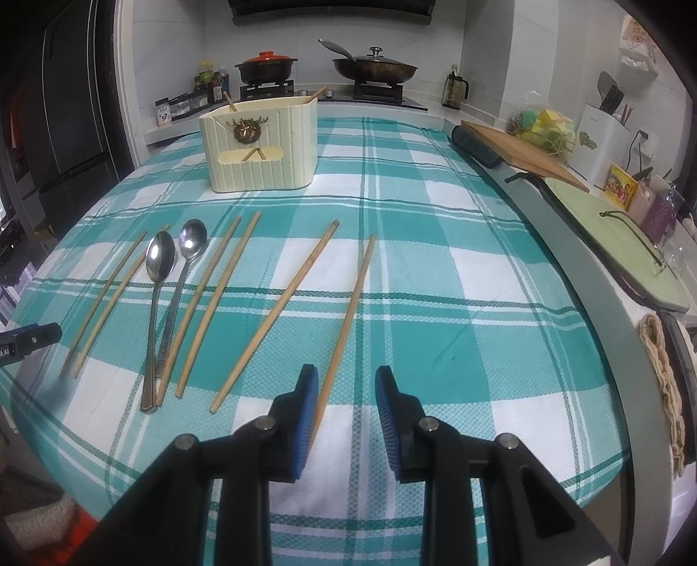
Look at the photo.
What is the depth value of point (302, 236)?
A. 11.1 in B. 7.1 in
A.

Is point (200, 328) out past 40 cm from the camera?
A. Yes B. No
B.

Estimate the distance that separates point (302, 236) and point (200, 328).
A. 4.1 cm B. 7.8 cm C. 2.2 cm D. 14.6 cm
D.

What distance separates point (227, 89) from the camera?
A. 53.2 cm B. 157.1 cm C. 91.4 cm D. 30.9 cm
C.

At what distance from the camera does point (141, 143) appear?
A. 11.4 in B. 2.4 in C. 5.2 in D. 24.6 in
D.

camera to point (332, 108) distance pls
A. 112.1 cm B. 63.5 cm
B.

